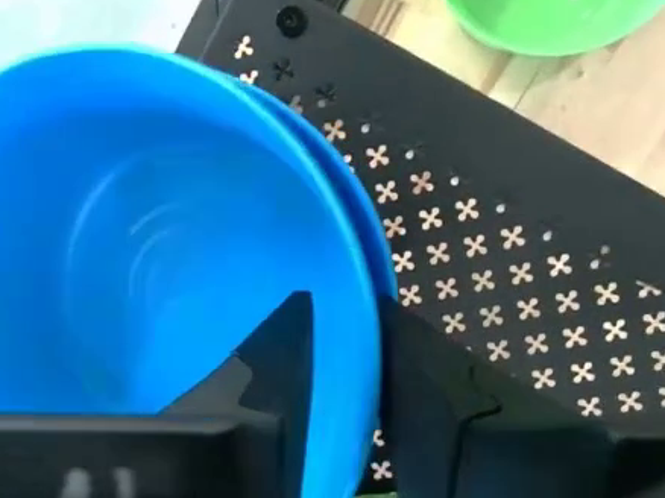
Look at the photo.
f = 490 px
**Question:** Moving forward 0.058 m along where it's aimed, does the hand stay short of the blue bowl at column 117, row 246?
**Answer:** no

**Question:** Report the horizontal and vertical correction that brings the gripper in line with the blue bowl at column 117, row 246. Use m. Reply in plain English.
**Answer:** Adjust 0.066 m to the left and 0.002 m up.

